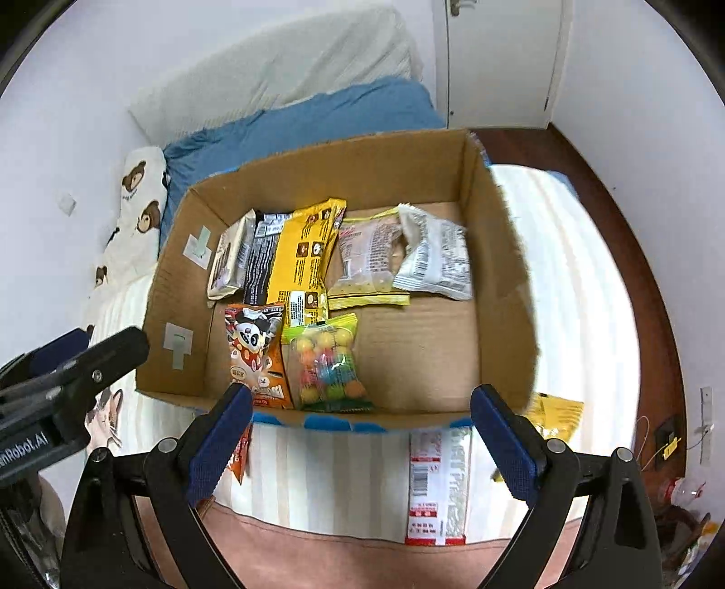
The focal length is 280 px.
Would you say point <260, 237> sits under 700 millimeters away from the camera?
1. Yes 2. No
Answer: 1
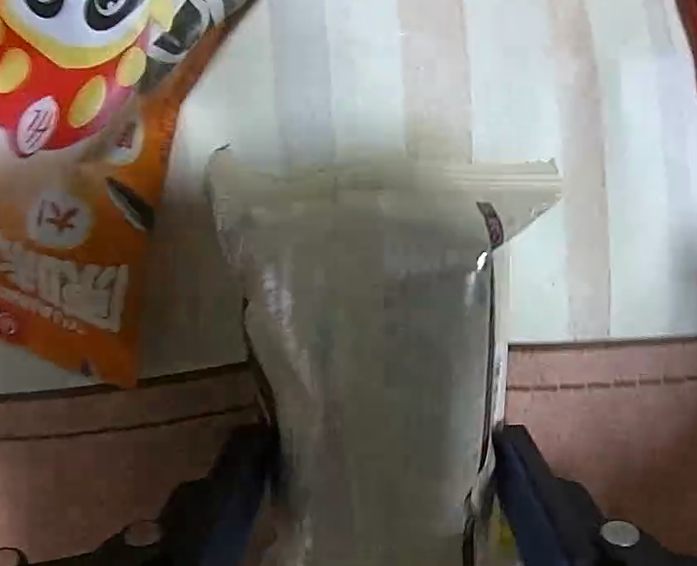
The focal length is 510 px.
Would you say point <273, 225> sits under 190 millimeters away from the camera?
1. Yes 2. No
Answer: 1
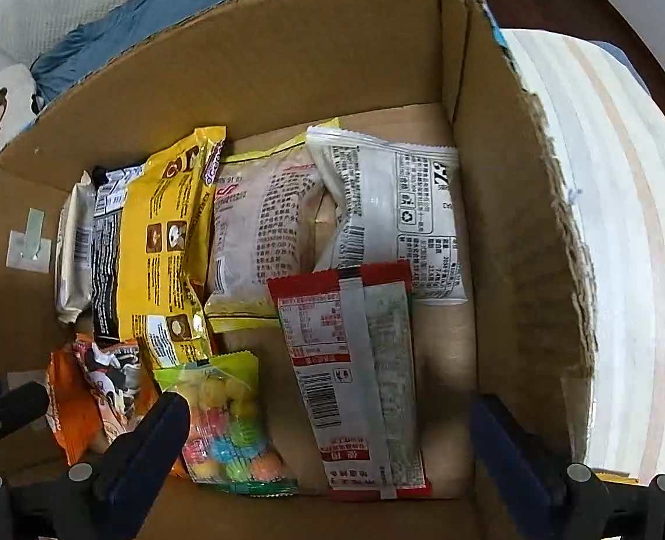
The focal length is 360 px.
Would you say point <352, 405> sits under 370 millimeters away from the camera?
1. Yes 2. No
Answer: 1
